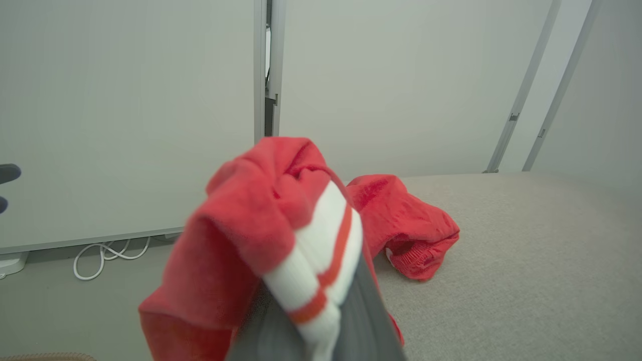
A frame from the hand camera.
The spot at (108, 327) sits 54 cm from the camera.
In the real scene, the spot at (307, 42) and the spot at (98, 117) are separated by 56 cm, point to point.
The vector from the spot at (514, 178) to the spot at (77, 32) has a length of 110 cm.
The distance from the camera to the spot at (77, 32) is 50 cm.
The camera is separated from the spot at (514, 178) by 64 cm.
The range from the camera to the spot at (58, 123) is 55 cm.
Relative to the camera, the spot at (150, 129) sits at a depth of 63 cm.
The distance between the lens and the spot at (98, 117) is 57 cm.
